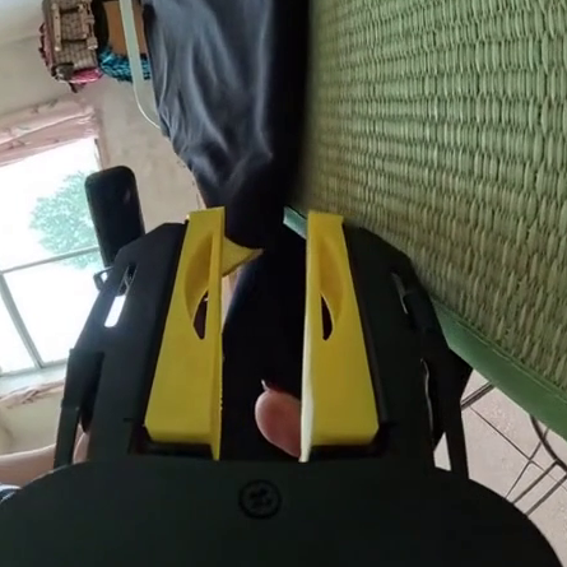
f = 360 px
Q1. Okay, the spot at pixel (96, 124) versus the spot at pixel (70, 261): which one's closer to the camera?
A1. the spot at pixel (96, 124)

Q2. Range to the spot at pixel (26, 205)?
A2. 8.7 feet

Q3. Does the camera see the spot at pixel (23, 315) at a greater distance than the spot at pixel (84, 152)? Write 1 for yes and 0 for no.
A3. 1

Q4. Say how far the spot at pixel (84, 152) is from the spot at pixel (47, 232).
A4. 2.9 feet

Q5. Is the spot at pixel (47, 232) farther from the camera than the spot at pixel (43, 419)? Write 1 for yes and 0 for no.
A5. 0

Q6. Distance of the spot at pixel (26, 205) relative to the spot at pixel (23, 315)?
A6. 4.0 feet

